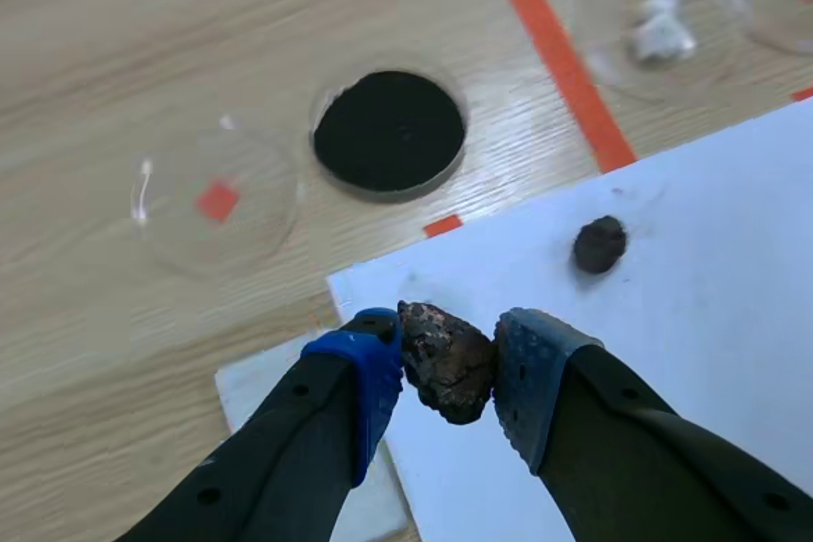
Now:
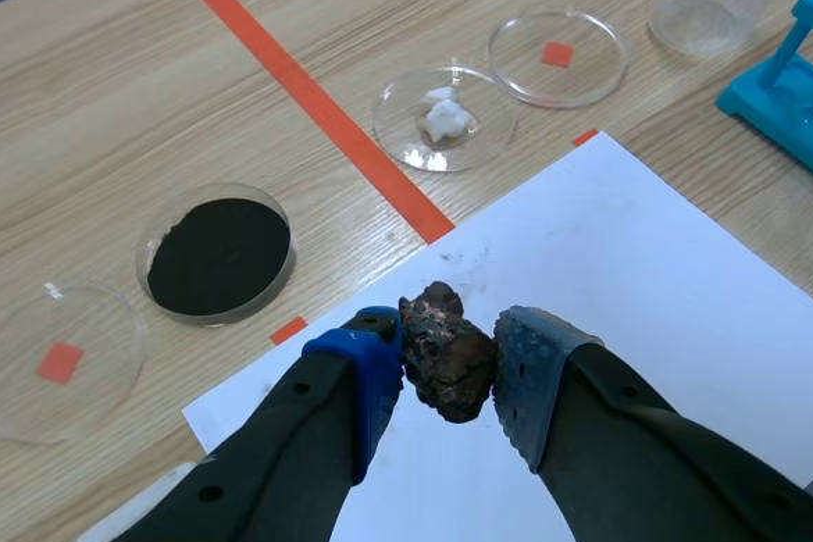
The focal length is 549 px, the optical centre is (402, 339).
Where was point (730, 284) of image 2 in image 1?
out of view
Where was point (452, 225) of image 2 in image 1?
[633, 158]
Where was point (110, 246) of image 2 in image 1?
[282, 93]
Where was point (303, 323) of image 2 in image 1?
[458, 222]
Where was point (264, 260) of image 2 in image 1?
[434, 147]
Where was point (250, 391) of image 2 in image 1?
[395, 275]
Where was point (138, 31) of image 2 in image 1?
out of view
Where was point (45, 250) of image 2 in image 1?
[218, 82]
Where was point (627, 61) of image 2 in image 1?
out of view
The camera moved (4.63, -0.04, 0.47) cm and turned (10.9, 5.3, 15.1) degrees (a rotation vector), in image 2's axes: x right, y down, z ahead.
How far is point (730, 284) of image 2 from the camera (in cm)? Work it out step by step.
Same point in image 1: out of view, so can't triangulate
Estimated depth ~ 29.3 cm
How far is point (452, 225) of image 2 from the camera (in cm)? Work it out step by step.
Same point in image 1: (633, 158)
Lens distortion: small
Corrected for the turn = (633, 158) rotated by (-10.9, -5.3, -15.1) degrees = (529, 228)
Disparity in x = 529 - 452 = 77 px
Pixels from centre = 529 - 402 = 127 px
Depth = (focal length * move right - pixels from centre * move ahead) / disparity = (549 * 4.63 - 127 * 0.47) / 77 = (2541.87 - 59.69) / 77 = 2482.18 / 77 = 32.2 cm
